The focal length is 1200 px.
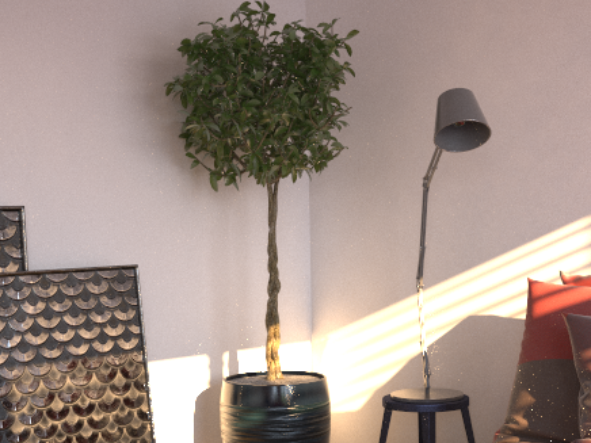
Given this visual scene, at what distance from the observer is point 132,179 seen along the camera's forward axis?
473 centimetres

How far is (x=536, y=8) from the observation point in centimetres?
449

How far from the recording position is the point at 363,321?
5.17m

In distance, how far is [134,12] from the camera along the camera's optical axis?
4.75 meters

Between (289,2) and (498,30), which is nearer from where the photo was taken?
(498,30)

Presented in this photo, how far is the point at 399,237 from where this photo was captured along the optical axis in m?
5.01

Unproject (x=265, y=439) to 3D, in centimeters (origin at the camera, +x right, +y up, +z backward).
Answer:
(-12, -83, -455)

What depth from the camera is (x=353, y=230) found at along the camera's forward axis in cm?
520

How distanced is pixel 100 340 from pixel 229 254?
856 mm

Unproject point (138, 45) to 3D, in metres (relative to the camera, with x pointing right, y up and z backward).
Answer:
(-0.61, 0.69, -4.76)

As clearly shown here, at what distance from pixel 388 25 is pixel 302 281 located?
119 cm

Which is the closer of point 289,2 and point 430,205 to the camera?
point 430,205

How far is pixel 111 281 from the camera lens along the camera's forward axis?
4464 mm

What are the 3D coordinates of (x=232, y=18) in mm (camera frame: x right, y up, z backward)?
(-242, 785, -4691)

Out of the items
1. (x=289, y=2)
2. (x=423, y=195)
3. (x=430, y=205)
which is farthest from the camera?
(x=289, y=2)

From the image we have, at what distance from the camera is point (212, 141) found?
4.56 metres

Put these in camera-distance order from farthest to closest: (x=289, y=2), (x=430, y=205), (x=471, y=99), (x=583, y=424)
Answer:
(x=289, y=2)
(x=430, y=205)
(x=471, y=99)
(x=583, y=424)

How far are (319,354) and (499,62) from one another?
5.18 feet

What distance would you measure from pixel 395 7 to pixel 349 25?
27 centimetres

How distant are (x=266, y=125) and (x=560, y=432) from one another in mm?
1815

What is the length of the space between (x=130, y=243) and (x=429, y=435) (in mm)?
1378

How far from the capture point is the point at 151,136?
4799mm

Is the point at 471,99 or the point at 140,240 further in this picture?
the point at 140,240
